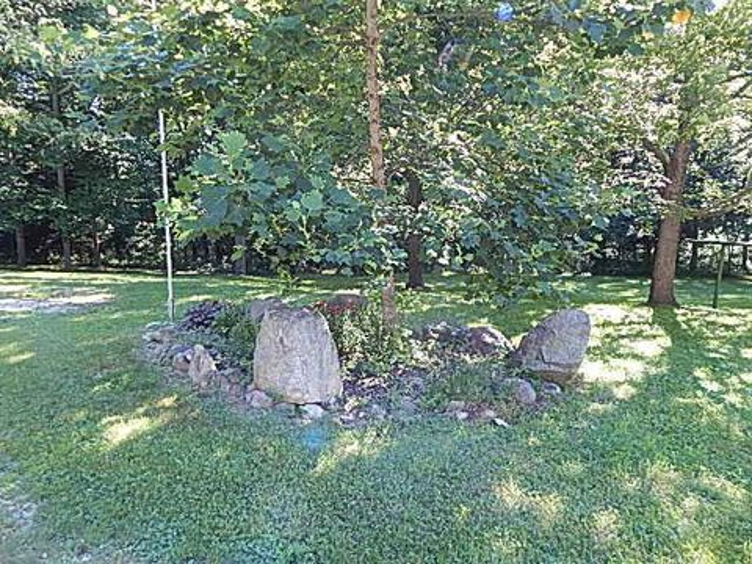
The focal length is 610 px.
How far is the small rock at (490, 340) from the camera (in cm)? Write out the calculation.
Opposite edges: (468, 341), (509, 341)
Actual size ≈ 27.3 cm
Size in pixels = 509 − 468 = 41 px
Depth = focal length × actual size / size in pixels = 610 × 27.3 / 41 = 406.2 cm
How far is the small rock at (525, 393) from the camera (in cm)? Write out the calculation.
Opposite edges: (524, 379), (524, 404)
Actual size ≈ 13.0 cm
Size in pixels = 404 − 379 = 25 px
Depth = focal length × actual size / size in pixels = 610 × 13.0 / 25 = 317.2 cm
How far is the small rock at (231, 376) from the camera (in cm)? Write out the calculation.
Opposite edges: (218, 373), (244, 375)
Actual size ≈ 14.3 cm
Size in pixels = √((244 − 218)² + (375 − 373)²) = 26 px
Depth = focal length × actual size / size in pixels = 610 × 14.3 / 26 = 335.5 cm
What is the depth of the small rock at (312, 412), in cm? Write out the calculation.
Opposite edges: (300, 411), (325, 411)
Actual size ≈ 12.1 cm
Size in pixels = 325 − 300 = 25 px
Depth = focal length × actual size / size in pixels = 610 × 12.1 / 25 = 295.2 cm
